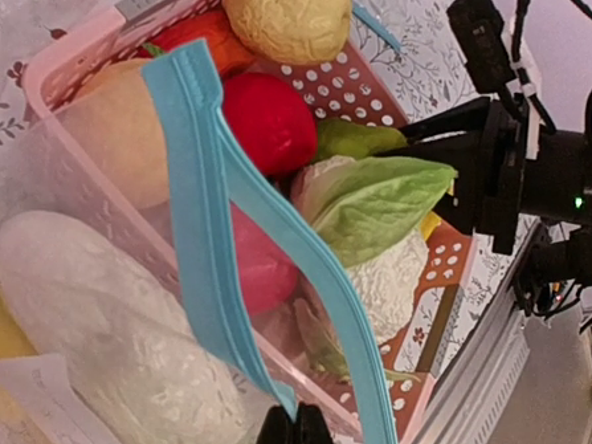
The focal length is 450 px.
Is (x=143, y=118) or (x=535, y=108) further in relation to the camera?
(x=535, y=108)

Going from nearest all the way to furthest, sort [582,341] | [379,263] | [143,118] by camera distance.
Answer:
[143,118]
[379,263]
[582,341]

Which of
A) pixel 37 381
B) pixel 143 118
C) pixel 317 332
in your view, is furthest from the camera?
pixel 317 332

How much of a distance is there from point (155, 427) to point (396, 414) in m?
0.182

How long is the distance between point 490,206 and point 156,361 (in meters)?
0.197

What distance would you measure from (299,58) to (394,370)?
0.724ft

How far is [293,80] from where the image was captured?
0.344 metres

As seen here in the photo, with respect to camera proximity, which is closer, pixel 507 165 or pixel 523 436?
pixel 507 165

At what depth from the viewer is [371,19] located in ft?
1.558

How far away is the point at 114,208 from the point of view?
0.575 ft

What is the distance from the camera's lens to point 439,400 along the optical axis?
42.4cm

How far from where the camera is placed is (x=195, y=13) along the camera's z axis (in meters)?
0.279

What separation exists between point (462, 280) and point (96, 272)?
0.277m

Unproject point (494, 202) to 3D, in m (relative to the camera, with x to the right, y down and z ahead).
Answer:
(0.114, -0.010, 0.242)

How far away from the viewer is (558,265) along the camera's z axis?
600 mm

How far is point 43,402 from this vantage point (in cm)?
14.2

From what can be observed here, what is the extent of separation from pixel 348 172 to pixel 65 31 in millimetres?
202

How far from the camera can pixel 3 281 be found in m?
0.143

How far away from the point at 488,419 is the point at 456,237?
27.4cm

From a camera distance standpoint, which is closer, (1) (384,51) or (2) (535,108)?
(2) (535,108)

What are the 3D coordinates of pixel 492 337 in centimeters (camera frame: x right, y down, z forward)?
(24.5, 14.7, 51.9)

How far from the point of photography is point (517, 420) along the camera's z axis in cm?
53.5

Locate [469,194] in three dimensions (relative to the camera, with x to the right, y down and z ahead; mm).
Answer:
(102, -15, 251)
